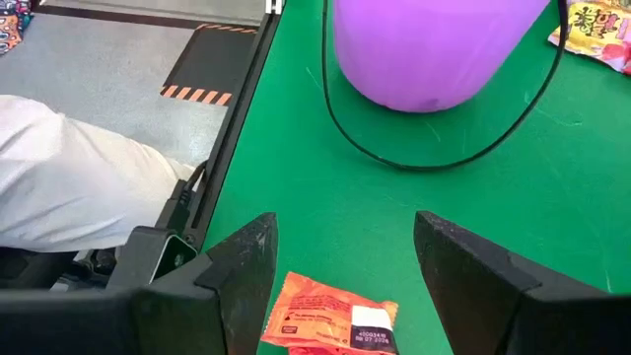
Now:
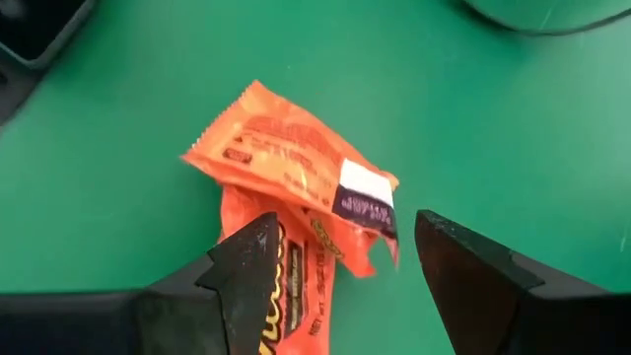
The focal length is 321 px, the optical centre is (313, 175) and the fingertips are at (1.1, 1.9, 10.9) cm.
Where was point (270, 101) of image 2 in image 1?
[300, 282]
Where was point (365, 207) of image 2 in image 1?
[371, 336]
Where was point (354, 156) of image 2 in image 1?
[359, 300]
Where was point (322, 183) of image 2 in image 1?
[341, 329]
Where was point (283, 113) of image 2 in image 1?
[309, 289]
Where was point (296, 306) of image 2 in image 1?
out of view
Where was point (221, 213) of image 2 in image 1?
out of view
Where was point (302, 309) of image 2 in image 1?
out of view
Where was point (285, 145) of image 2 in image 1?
[313, 313]
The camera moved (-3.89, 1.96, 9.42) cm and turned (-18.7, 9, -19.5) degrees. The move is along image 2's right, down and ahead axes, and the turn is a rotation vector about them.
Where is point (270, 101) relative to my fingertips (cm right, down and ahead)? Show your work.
Match in image 1: (300, 282)
Lens distortion: small
Without the rotation = (300, 282) rotated by (18.7, -9, 19.5) degrees = (234, 158)
Shift in y = 158 - 101 = 57 px
Pixels from centre = 158 - 175 = -17 px
Depth = (focal length * move down - pixels from centre * move ahead) / shift = (321 * 1.96 - (-17) * 9.42) / 57 = (629.16 - (-160.14)) / 57 = 789.3 / 57 = 13.8 cm
Right of the camera = (x - centre x) * depth / focal length = (270 - 313) * 13.8 / 321 = -1.8 cm
Down from the camera = (y - centre y) * depth / focal length = (101 - 175) * 13.8 / 321 = -3.2 cm
Offset = (right, down, depth) - fingertips = (-1.8, -3.2, 13.8) - (1.1, 1.9, 10.9) = (-2.9, -5.1, 2.9) cm
Would the fingertips close on that exact spot? no
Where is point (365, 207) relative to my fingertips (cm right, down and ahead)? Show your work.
Match in image 1: (371, 336)
Lens distortion: small
Without the rotation = (371, 336) rotated by (18.7, -9, 19.5) degrees = (283, 222)
Shift in x = 283 - 365 = -82 px
Pixels from centre = 283 - 313 = -30 px
Depth = (focal length * move right - pixels from centre * move ahead) / shift = (321 * (-3.89) - (-30) * 9.42) / (-82) = (-1248.69 - (-282.6)) / (-82) = -966.09 / (-82) = 11.8 cm
Right of the camera = (x - centre x) * depth / focal length = (365 - 313) * 11.8 / 321 = 1.9 cm
Down from the camera = (y - centre y) * depth / focal length = (207 - 175) * 11.8 / 321 = 1.2 cm
Offset = (right, down, depth) - fingertips = (1.9, 1.2, 11.8) - (1.1, 1.9, 10.9) = (0.8, -0.7, 0.9) cm
Would the fingertips close on that exact spot? maybe
